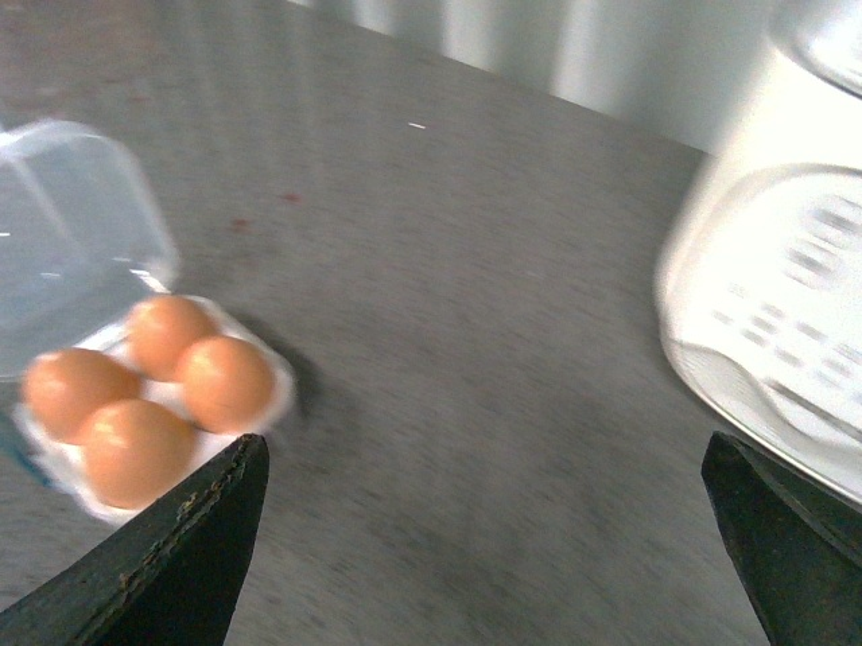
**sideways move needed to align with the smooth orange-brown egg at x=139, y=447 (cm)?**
Left: 12.5 cm

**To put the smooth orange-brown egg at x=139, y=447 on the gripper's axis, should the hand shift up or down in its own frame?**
Down

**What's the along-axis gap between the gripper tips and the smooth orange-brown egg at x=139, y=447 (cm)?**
8.5 cm

